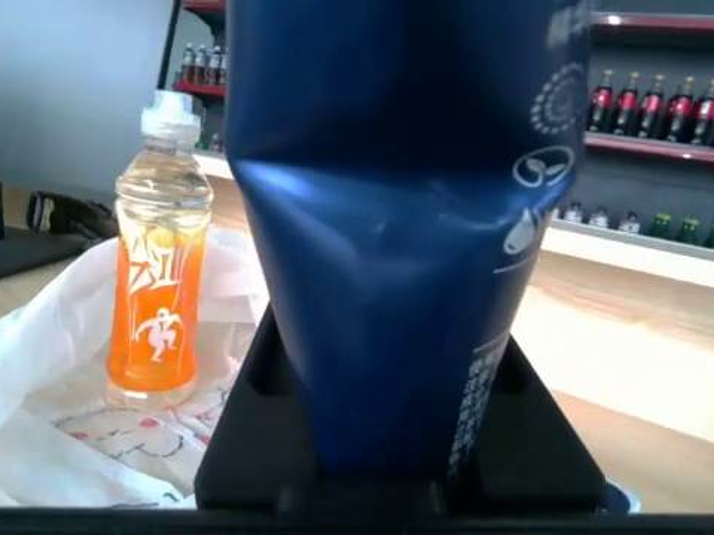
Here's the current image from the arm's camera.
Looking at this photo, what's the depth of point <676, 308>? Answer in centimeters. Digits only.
46.2
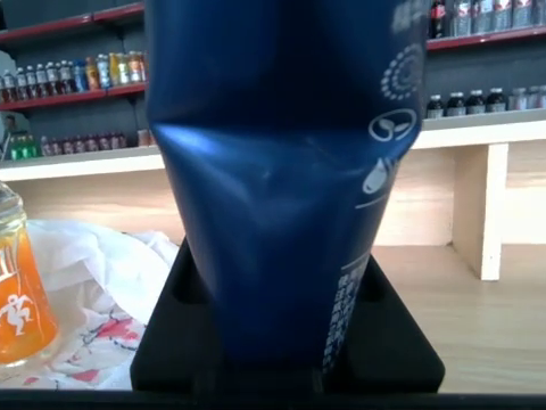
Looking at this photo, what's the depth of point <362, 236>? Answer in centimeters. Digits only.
5.9
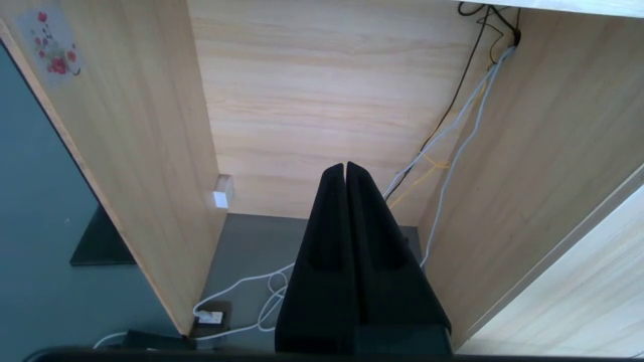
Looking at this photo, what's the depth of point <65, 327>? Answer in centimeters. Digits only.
97.1
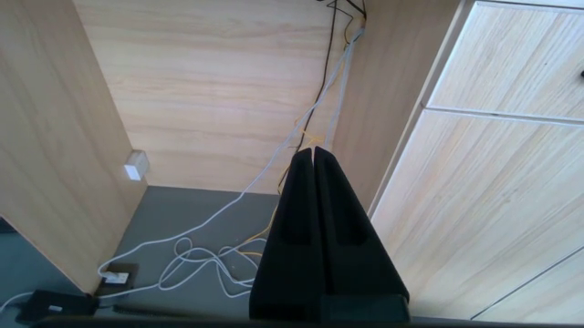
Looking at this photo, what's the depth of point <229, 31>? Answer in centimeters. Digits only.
81.1
